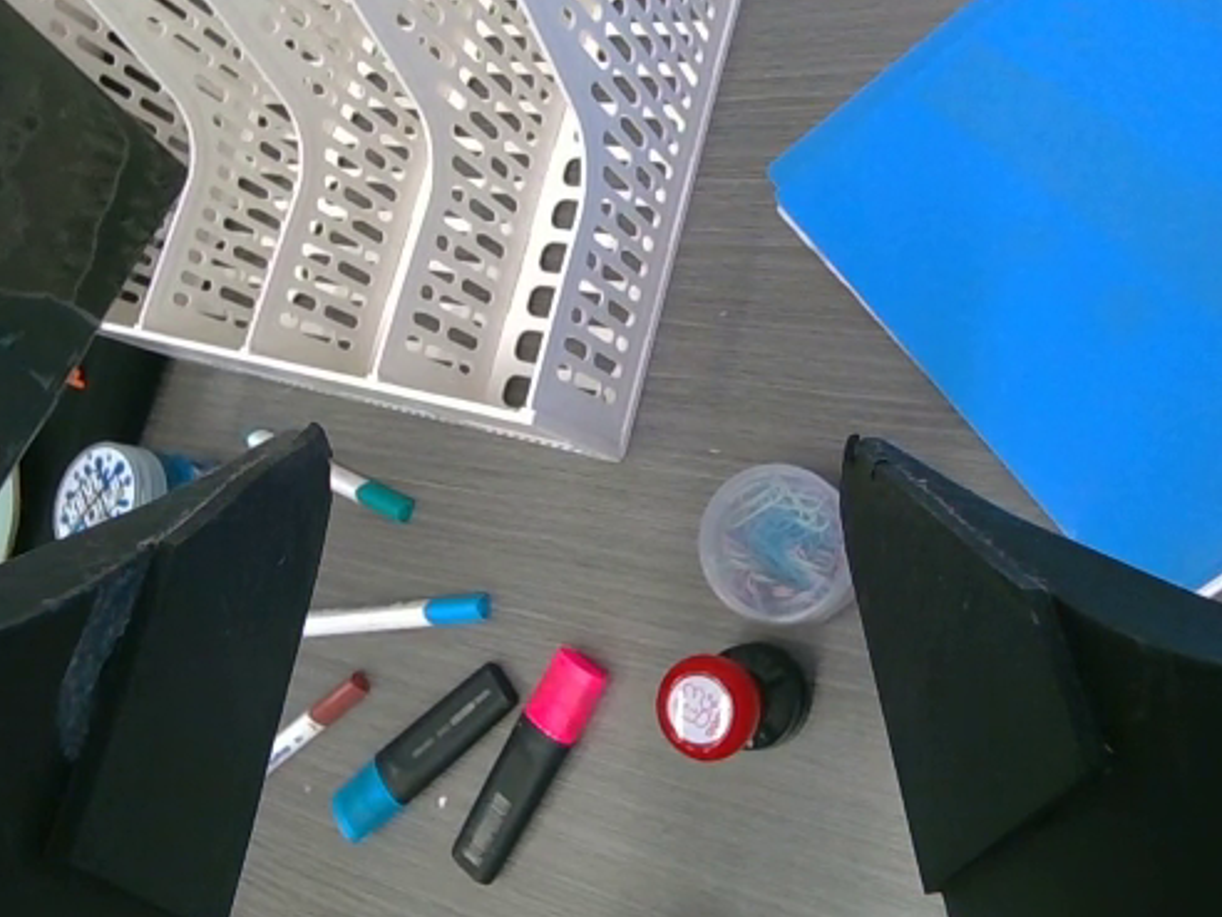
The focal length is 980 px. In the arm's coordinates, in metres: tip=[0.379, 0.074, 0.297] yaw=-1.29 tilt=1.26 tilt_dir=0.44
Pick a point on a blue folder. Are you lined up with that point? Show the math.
Blue folder: at (1101, 202)
Spot straight below the gripper: (888, 602)
Offset right in the image ≈ 0.099 m
Offset up in the image ≈ 0.149 m
Image right, in the arm's axes = (cos(yaw), sin(yaw)) = (cos(-1.29), sin(-1.29)) = (0.277, -0.961)
Image up, in the arm's axes = (-sin(yaw), cos(yaw)) = (0.961, 0.277)
Move = offset right × image right + offset up × image up = 0.099 × (0.277, -0.961) + 0.149 × (0.961, 0.277) = (0.171, -0.054) m
Target = tip + move = (0.379, 0.074) + (0.171, -0.054) = (0.550, 0.020) m
Length of the move = √(0.171² + (-0.054)²) = 0.179 m
Lined up (within 0.02 m)? 0.179 ≥ 0.02, so no
